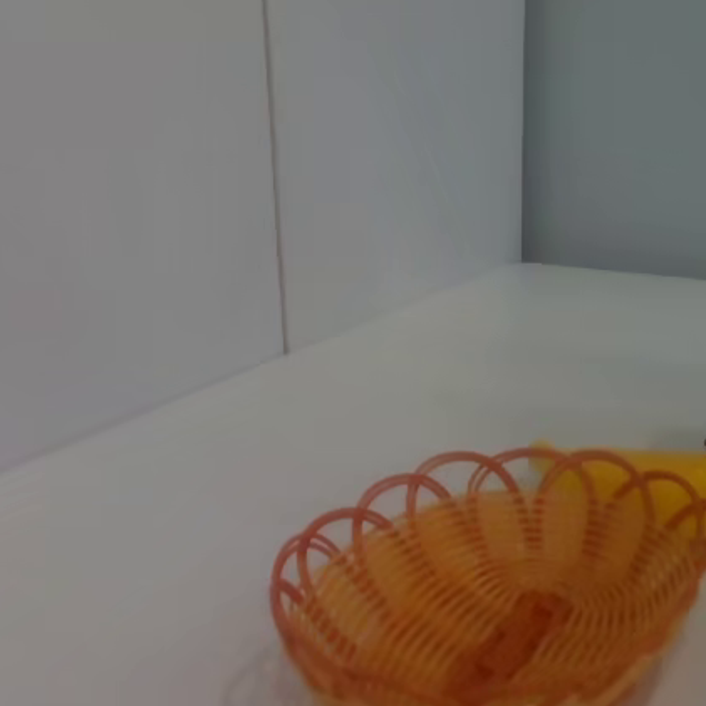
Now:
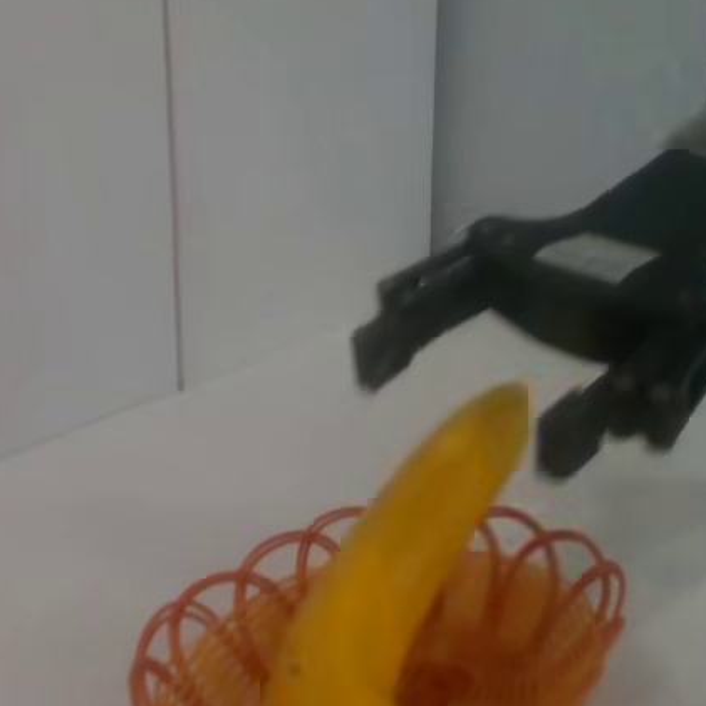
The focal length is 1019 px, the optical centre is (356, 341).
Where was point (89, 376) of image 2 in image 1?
[203, 343]
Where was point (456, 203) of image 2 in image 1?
[547, 167]
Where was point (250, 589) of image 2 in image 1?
[366, 525]
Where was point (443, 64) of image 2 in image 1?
[531, 29]
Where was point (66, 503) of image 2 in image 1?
[189, 459]
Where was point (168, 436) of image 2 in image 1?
[277, 398]
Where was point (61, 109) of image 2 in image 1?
[171, 93]
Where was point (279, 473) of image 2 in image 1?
[383, 430]
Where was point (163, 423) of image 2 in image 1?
[272, 386]
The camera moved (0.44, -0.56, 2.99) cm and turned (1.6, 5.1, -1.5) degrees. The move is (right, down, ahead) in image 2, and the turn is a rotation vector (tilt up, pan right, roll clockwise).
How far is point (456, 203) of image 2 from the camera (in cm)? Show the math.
Match in image 1: (547, 167)
Lens distortion: small
With the camera's turn undone = (547, 167) rotated by (-1.6, -5.1, 1.5) degrees = (458, 202)
Disparity in x = 458 - 456 = 2 px, too small to triangulate
Depth by eye ≈ 102.5 cm
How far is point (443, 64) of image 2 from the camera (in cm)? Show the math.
Match in image 1: (531, 29)
Lens distortion: small
With the camera's turn undone = (531, 29) rotated by (-1.6, -5.1, 1.5) degrees = (445, 67)
Disparity in y = 67 - 64 = 3 px, too small to triangulate
Depth by eye ≈ 99.9 cm
